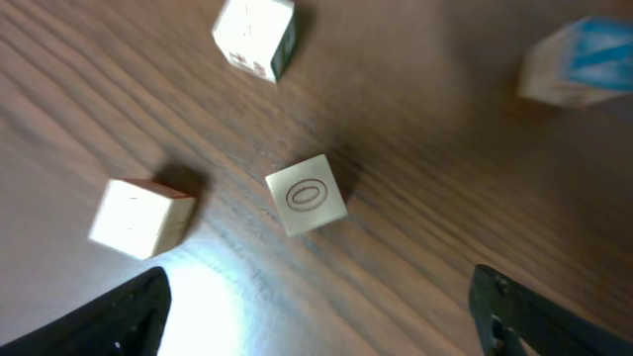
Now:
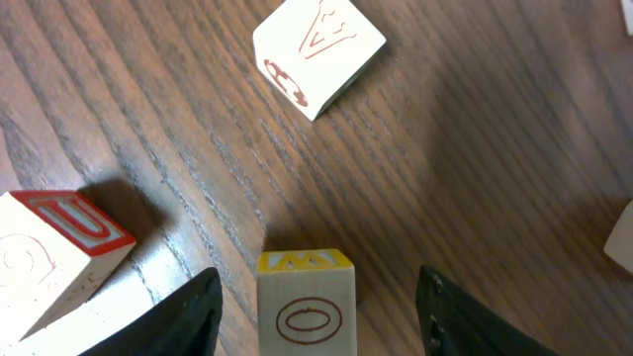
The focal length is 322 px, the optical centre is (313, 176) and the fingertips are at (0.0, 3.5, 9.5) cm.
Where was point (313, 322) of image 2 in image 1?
[309, 195]
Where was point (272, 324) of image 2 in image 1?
[285, 204]
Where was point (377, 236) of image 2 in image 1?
[348, 141]
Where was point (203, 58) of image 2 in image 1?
[193, 69]
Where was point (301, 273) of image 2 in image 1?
[291, 168]
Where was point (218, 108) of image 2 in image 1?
[213, 97]
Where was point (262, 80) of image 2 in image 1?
[234, 69]
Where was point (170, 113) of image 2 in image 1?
[186, 111]
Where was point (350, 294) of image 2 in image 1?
[325, 170]
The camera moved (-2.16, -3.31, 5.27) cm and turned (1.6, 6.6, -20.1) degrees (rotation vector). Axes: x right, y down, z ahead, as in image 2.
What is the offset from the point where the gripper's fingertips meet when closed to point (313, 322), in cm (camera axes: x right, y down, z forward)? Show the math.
Same point in image 1: (309, 195)
Lens distortion: small
With the camera's turn undone = (309, 195) rotated by (-1.6, -6.6, 20.1) degrees = (264, 195)
Parallax in y = 195 - 322 = -127 px
Pixels from centre = 195 - 176 = 19 px
Depth = (focal length · move down - pixels from centre · move ahead) / parallax = (322 · (-3.31) - 19 · 5.27) / (-127) = (-1065.82 - 100.13) / (-127) = -1165.95 / (-127) = 9.2 cm
Right of the camera = (x - centre x) · depth / focal length = (313 - 313) · 9.2 / 322 = 0.0 cm
Down from the camera = (y - centre y) · depth / focal length = (322 - 176) · 9.2 / 322 = 4.2 cm
From the fingertips = (right, down, depth) - fingertips = (0.0, 4.2, 9.2) - (0.0, 3.5, 9.5) = (0.0, 0.7, -0.3) cm
Is that point where the fingertips would close? yes
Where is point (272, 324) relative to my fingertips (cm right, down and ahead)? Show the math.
Same point in image 1: (285, 204)
Lens distortion: small
With the camera's turn undone = (285, 204) rotated by (-1.6, -6.6, 20.1) degrees = (238, 195)
Parallax in y = 195 - 324 = -129 px
Pixels from centre = 195 - 176 = 19 px
Depth = (focal length · move down - pixels from centre · move ahead) / parallax = (322 · (-3.31) - 19 · 5.27) / (-129) = (-1065.82 - 100.13) / (-129) = -1165.95 / (-129) = 9.0 cm
Right of the camera = (x - centre x) · depth / focal length = (272 - 313) · 9.0 / 322 = -1.1 cm
Down from the camera = (y - centre y) · depth / focal length = (324 - 176) · 9.0 / 322 = 4.1 cm
From the fingertips = (right, down, depth) - fingertips = (-1.1, 4.1, 9.0) - (0.0, 3.5, 9.5) = (-1.1, 0.6, -0.5) cm
Is that point where the fingertips would close? yes
